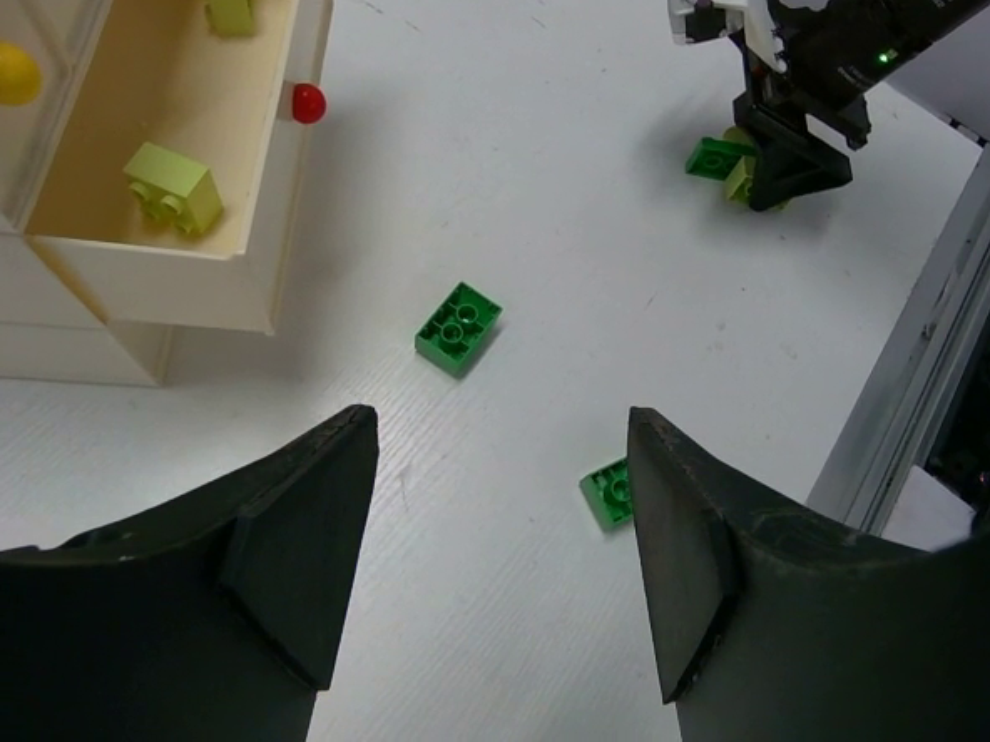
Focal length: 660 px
1. distance gripper fingertips→the red knob?
(a) 238 millimeters
(b) 143 millimeters
(c) 397 millimeters
(d) 661 millimeters
a
2. distance gripper fingertips→the green brick at column 455, row 333?
(a) 442 millimeters
(b) 256 millimeters
b
